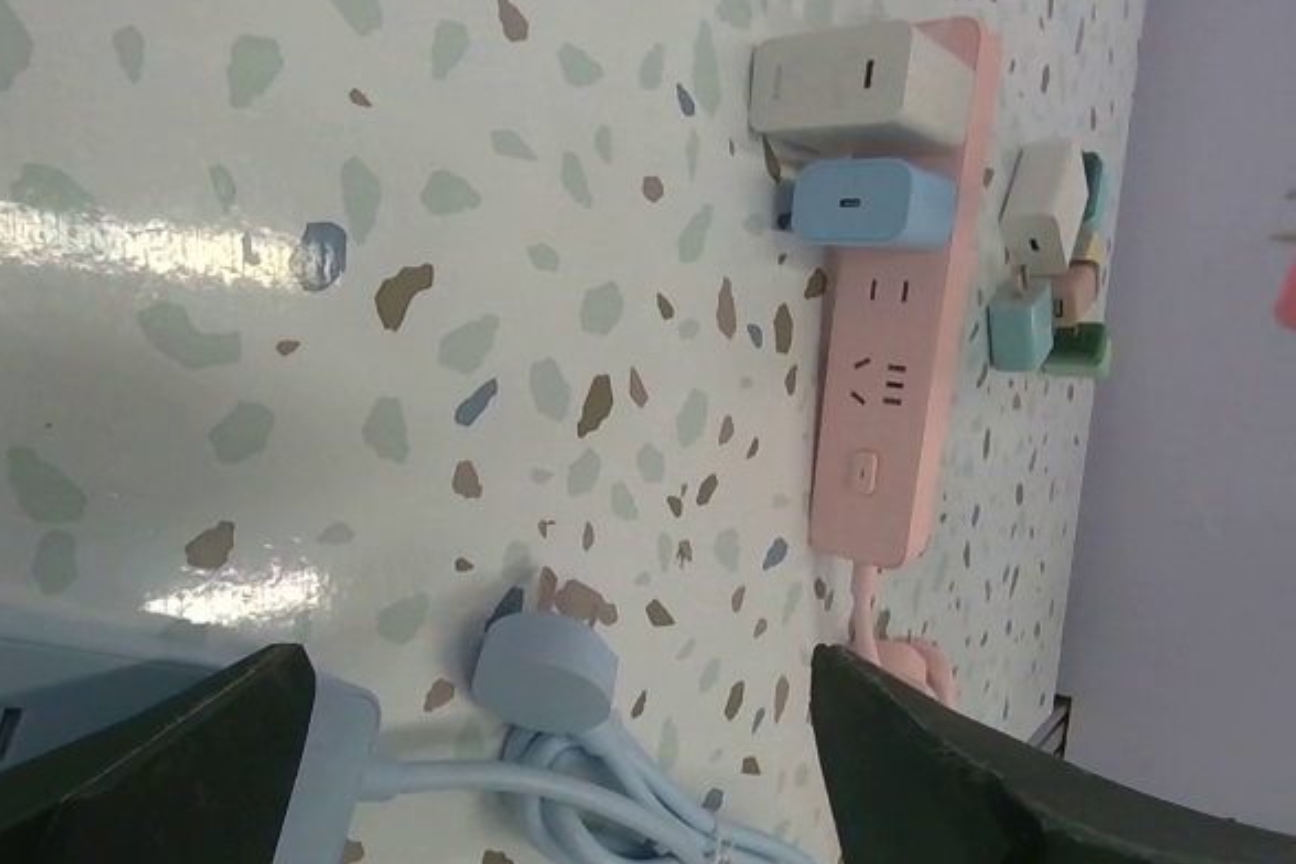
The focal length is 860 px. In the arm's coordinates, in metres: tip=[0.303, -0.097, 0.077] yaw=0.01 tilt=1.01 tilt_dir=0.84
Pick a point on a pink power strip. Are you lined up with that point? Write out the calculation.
Pink power strip: at (902, 300)
Going straight down, the gripper lands at: (338, 590)
Gap right in the picture ≈ 0.223 m
Gap up in the picture ≈ 0.078 m
Picture right, in the arm's axes = (cos(yaw), sin(yaw)) = (cos(0.01), sin(0.01)) = (1.000, 0.010)
Picture up, in the arm's axes = (-sin(yaw), cos(yaw)) = (-0.010, 1.000)
Move = gap right × picture right + gap up × picture up = 0.223 × (1.000, 0.010) + 0.078 × (-0.010, 1.000) = (0.222, 0.080) m
Target = tip + move = (0.303, -0.097) + (0.222, 0.080) = (0.525, -0.017) m
Distance to move = √(0.222² + 0.080²) = 0.236 m
Lined up (within 0.02 m)? 0.236 ≥ 0.02, so no
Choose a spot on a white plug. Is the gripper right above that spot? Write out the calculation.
White plug: at (878, 82)
Going straight down, the gripper lands at: (338, 590)
Gap right in the picture ≈ 0.165 m
Gap up in the picture ≈ 0.139 m
Picture right, in the arm's axes = (cos(yaw), sin(yaw)) = (cos(0.01), sin(0.01)) = (1.000, 0.010)
Picture up, in the arm's axes = (-sin(yaw), cos(yaw)) = (-0.010, 1.000)
Move = gap right × picture right + gap up × picture up = 0.165 × (1.000, 0.010) + 0.139 × (-0.010, 1.000) = (0.164, 0.141) m
Target = tip + move = (0.303, -0.097) + (0.164, 0.141) = (0.467, 0.044) m
Distance to move = √(0.164² + 0.141²) = 0.216 m
Lined up (within 0.02 m)? 0.216 ≥ 0.02, so no
